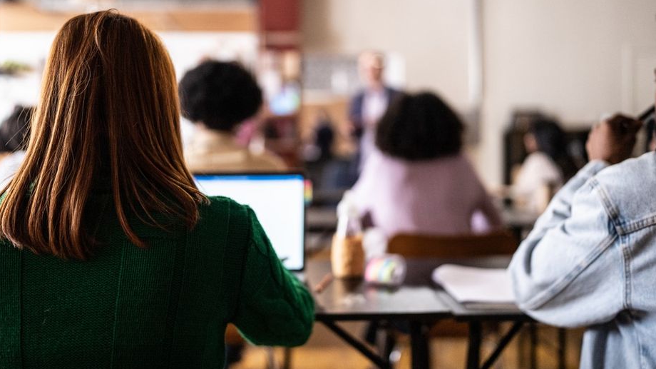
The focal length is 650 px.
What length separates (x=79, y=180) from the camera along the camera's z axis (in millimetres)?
956

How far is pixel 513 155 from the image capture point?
7145 mm

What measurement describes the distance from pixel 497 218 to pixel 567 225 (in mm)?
1323

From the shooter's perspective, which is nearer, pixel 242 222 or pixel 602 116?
pixel 242 222

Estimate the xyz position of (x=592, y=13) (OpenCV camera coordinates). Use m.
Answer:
(2.90, -1.88, 7.11)

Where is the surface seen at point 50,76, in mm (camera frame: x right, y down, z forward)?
(-427, -166, 1005)

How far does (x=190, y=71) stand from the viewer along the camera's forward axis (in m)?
2.57

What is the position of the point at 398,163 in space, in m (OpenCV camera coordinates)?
(0.27, -0.08, 2.53)

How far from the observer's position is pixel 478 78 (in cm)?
724

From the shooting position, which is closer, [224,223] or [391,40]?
[224,223]

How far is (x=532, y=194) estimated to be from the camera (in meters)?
4.03

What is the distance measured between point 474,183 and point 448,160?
135 mm

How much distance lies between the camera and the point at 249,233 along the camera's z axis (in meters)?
1.04

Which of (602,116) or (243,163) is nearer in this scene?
(602,116)

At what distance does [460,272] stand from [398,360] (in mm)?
1587

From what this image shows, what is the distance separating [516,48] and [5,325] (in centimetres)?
700

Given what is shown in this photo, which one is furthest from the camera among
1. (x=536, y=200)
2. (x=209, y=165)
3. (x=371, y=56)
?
(x=371, y=56)

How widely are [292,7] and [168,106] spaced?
6.21 meters

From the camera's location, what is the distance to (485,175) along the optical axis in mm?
7386

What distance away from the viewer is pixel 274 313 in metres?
1.11

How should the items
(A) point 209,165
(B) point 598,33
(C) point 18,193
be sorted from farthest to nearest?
(B) point 598,33 > (A) point 209,165 > (C) point 18,193

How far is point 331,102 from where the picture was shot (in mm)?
9406

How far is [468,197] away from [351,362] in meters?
1.19
